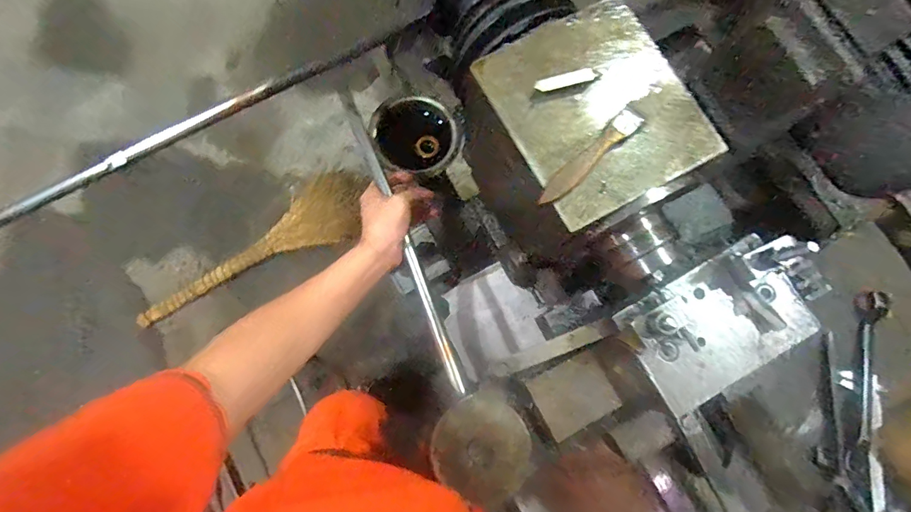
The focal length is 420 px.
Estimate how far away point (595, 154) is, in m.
0.334
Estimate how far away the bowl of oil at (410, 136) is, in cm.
62.1
